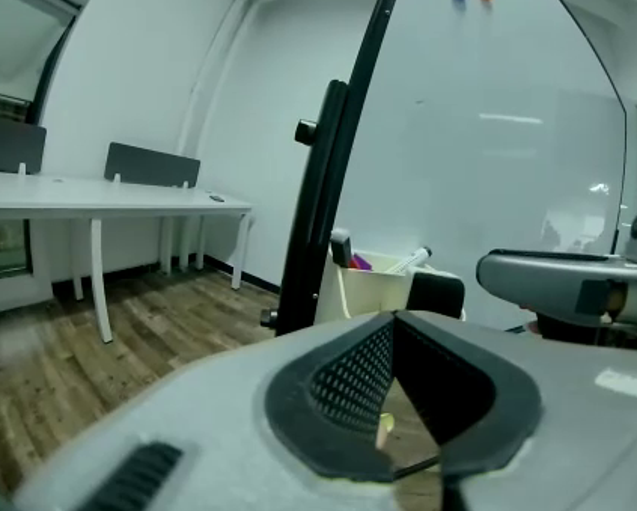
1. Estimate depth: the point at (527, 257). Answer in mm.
It's 97 mm away.
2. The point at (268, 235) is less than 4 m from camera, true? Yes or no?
Yes
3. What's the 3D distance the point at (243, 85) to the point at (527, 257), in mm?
approx 2414 mm
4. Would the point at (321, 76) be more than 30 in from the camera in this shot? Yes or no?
Yes
